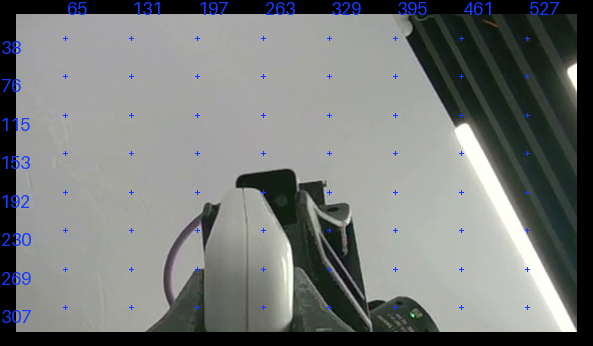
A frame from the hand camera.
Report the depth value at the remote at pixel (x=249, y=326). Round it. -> about 10 centimetres
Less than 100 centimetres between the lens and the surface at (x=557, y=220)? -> no
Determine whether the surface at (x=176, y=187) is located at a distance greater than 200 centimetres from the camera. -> no
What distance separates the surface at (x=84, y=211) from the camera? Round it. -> about 79 centimetres
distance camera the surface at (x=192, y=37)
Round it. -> about 90 centimetres
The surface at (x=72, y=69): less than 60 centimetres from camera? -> no
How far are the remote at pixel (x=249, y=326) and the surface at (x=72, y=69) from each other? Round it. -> about 84 centimetres
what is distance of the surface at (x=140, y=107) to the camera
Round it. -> about 85 centimetres
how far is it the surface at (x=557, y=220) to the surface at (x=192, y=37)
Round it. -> about 203 centimetres
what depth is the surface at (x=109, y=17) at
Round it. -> about 87 centimetres
